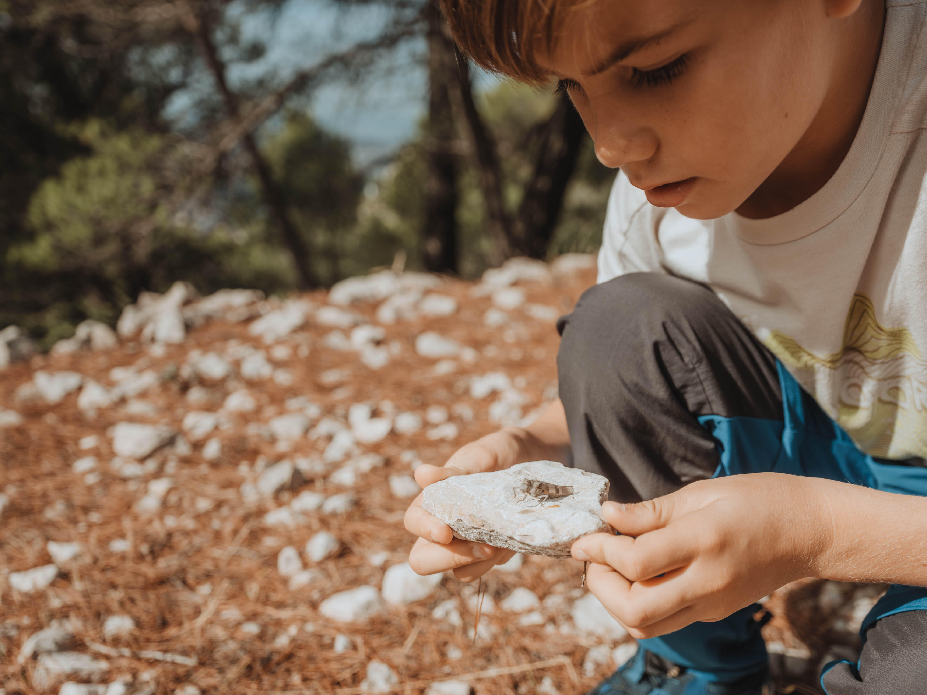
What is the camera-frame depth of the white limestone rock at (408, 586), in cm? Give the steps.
Opposite edges: (382, 578), (442, 578)
Physical size across the view ≈ 4.3 cm
Size in the image = 442 − 382 = 60 px
Focal length ≈ 1340 px
Depth = focal length × physical size / size in the image = 1340 × 4.3 / 60 = 96.0 cm
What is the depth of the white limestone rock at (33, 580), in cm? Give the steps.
Opposite edges: (9, 583), (58, 571)
Physical size across the view ≈ 3.9 cm
Size in the image = √((58 − 9)² + (583 − 571)²) = 50 px
Depth = focal length × physical size / size in the image = 1340 × 3.9 / 50 = 104.5 cm
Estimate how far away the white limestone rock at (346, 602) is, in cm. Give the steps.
Opposite edges: (319, 613), (380, 596)
Physical size across the view ≈ 4.4 cm
Size in the image = √((380 − 319)² + (613 − 596)²) = 63 px
Depth = focal length × physical size / size in the image = 1340 × 4.4 / 63 = 93.6 cm
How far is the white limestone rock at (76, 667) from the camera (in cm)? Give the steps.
Opposite edges: (33, 676), (108, 663)
Physical size across the view ≈ 5.1 cm
Size in the image = √((108 − 33)² + (676 − 663)²) = 76 px
Depth = focal length × physical size / size in the image = 1340 × 5.1 / 76 = 89.9 cm
